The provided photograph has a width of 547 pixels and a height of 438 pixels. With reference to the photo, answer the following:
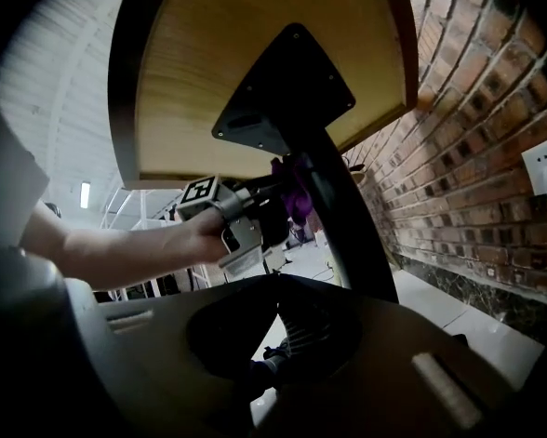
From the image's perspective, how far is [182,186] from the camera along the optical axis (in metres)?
0.341

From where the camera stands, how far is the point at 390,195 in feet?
2.148

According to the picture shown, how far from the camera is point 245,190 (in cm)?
19.9

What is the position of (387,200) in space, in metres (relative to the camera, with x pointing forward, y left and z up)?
(0.708, -0.702, 0.105)

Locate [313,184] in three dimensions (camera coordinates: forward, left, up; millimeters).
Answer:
(199, -59, 51)

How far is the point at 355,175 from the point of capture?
763mm

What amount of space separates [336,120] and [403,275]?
0.981m

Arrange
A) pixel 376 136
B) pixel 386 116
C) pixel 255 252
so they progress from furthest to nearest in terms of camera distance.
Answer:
pixel 376 136 > pixel 386 116 > pixel 255 252

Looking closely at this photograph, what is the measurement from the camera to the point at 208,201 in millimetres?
180

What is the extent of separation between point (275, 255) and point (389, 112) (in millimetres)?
2774

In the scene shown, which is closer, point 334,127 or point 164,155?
point 164,155

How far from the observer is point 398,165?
1.564ft

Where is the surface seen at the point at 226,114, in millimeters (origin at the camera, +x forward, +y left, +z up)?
(204, 85, 182)

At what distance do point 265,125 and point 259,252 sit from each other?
250 millimetres

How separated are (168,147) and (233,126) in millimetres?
137

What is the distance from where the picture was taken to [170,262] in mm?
167

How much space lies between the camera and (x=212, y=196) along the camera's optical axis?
17.9 centimetres

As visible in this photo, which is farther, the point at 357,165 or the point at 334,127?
the point at 357,165

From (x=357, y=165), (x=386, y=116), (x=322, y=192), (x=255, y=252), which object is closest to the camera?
(x=255, y=252)

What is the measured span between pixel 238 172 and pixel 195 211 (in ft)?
0.844

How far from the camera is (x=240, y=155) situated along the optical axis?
33.8 cm

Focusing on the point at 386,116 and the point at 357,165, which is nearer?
the point at 386,116

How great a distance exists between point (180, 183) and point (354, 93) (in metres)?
0.475
